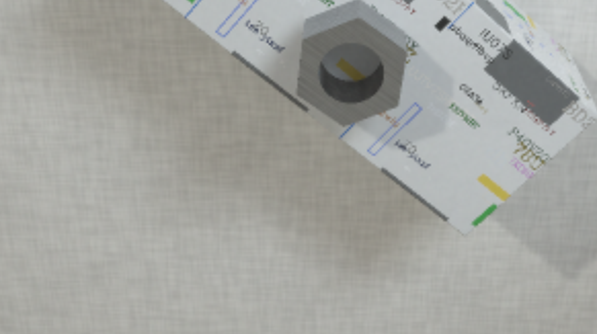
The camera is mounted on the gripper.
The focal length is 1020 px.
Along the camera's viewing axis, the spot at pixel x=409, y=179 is 0.421 m out.
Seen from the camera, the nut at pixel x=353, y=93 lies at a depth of 0.390 m.
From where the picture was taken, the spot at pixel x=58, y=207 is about 0.512 m away.
